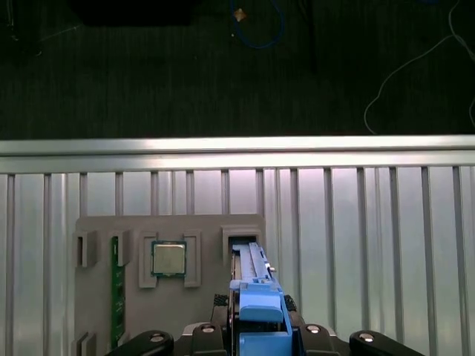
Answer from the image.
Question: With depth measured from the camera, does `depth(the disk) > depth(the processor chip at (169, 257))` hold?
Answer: no

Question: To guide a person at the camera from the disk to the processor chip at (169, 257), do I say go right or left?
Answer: left

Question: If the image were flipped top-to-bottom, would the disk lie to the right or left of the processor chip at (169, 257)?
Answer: right

